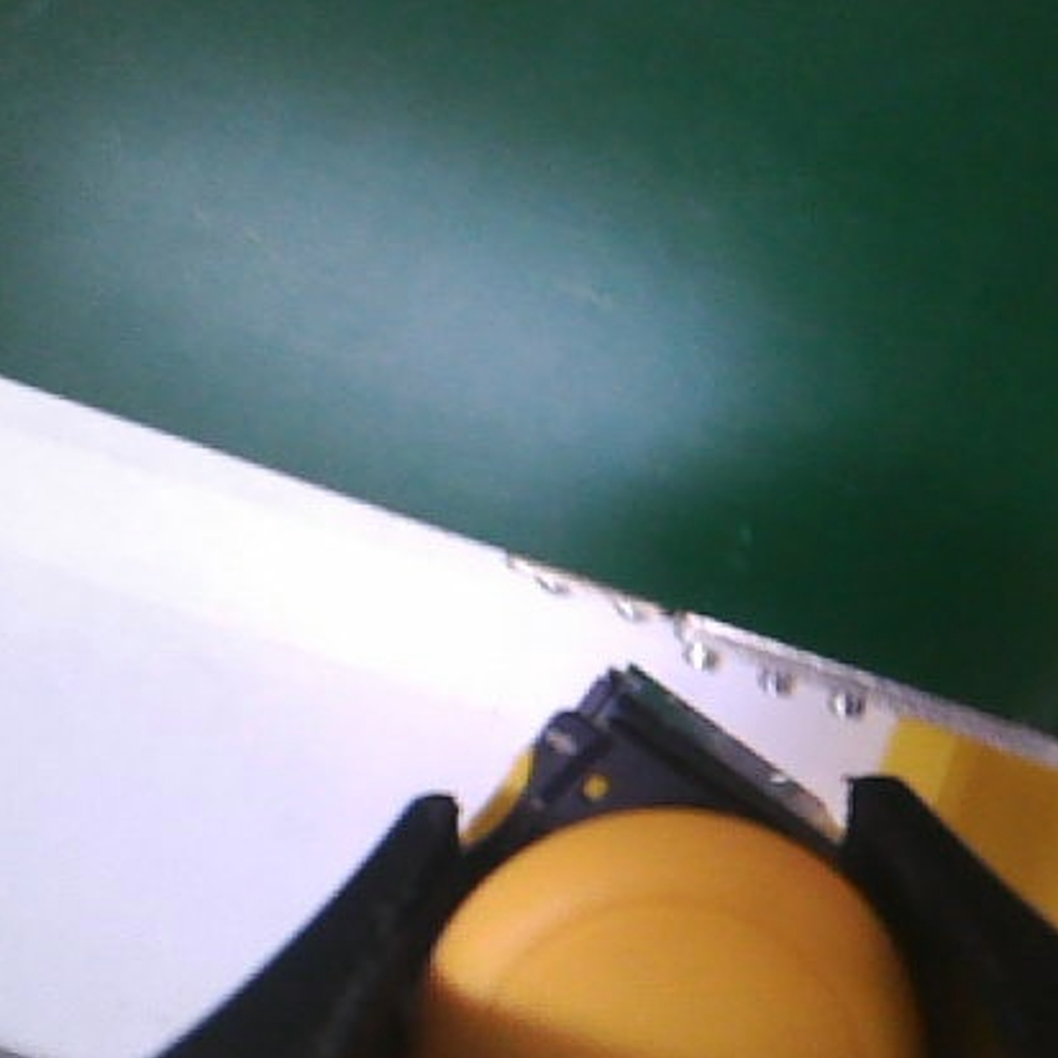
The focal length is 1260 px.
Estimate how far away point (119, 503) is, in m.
0.301
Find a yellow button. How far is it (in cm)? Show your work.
Pixel: (667, 1000)
Endpoints: (423, 997), (913, 997)
Apparent span = 913 - 423 = 490 px
Actual span ≈ 3.4 cm
Distance from the camera = focal length · actual span / apparent span = 1260 · 3.4 / 490 = 8.7 cm
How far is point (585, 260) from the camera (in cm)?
22.3
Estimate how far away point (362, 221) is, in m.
0.224
